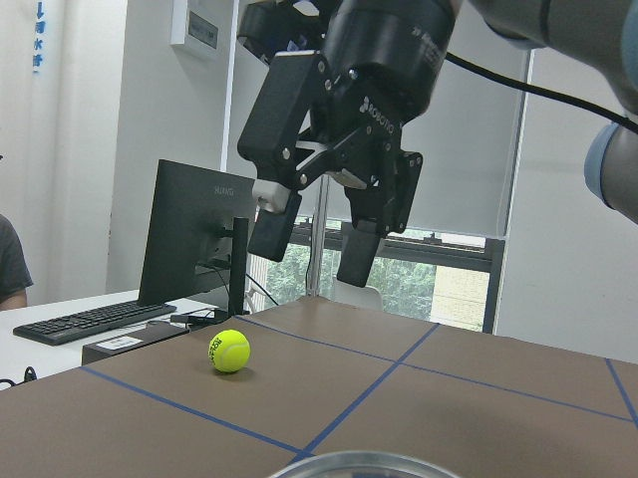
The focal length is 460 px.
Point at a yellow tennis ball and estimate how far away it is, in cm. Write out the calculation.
Position in the image: (229, 351)
Edge pixels: (208, 351), (250, 351)
Apparent span = 250 - 208 = 42 px
Real span ≈ 6.8 cm
Depth = focal length · real span / apparent span = 460 · 6.8 / 42 = 74.5 cm
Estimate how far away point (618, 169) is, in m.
0.391
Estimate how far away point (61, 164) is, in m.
2.381
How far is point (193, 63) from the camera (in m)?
2.658
